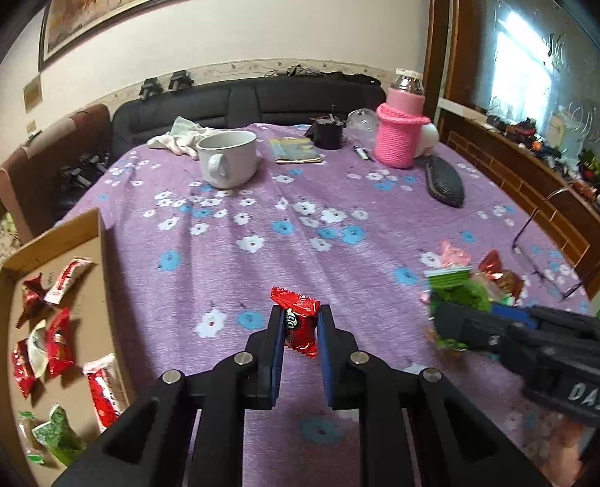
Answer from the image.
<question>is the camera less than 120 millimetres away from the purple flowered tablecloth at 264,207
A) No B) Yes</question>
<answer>A</answer>
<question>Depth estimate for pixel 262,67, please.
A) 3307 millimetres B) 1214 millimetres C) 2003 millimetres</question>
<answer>B</answer>
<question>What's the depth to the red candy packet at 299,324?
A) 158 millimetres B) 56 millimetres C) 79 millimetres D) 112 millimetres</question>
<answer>D</answer>
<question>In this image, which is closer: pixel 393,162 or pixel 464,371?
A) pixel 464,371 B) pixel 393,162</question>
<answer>A</answer>
